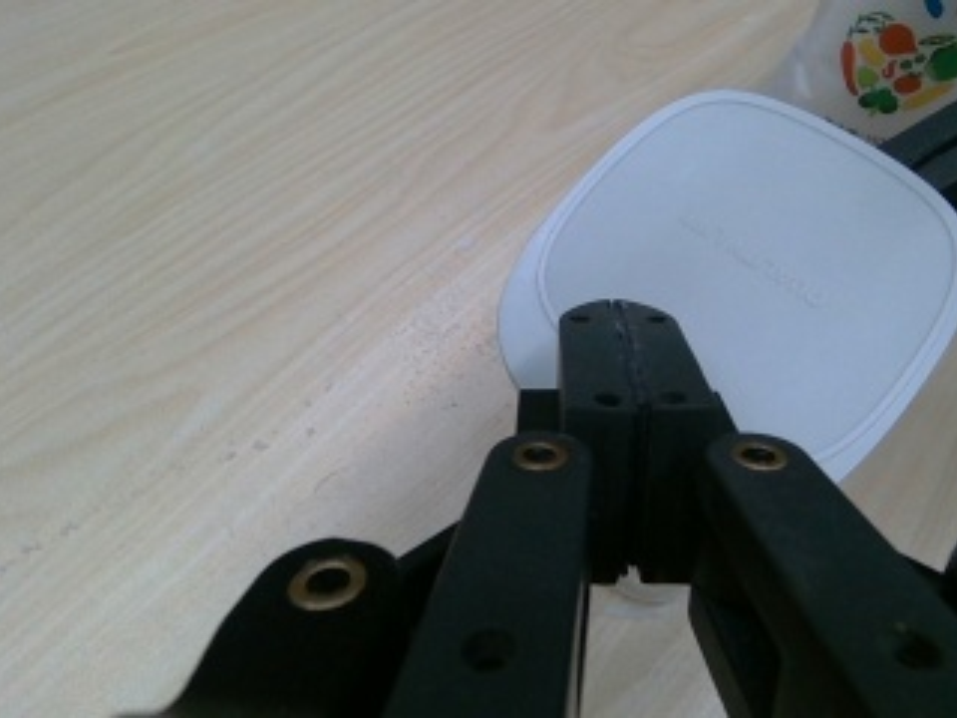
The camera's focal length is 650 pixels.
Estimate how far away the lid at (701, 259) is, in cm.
12.2
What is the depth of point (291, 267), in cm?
26.2
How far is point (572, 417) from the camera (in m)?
0.085
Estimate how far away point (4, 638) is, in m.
0.184
